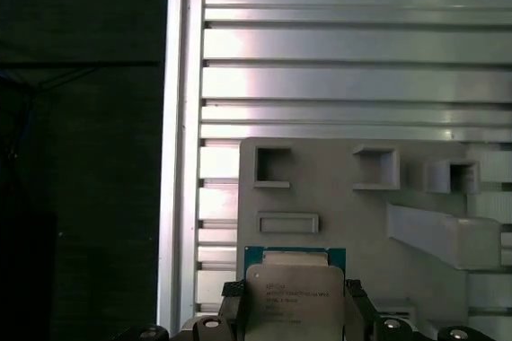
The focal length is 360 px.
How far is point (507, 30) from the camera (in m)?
0.35
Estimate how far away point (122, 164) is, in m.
1.19
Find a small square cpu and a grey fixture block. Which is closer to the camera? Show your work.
Small square cpu: at (295, 326), depth ≈ 15.1 cm
Grey fixture block: at (466, 243), depth ≈ 19.8 cm
Compare the depths: 15.1 < 19.8
Closer to the camera: small square cpu
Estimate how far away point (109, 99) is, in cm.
121.1
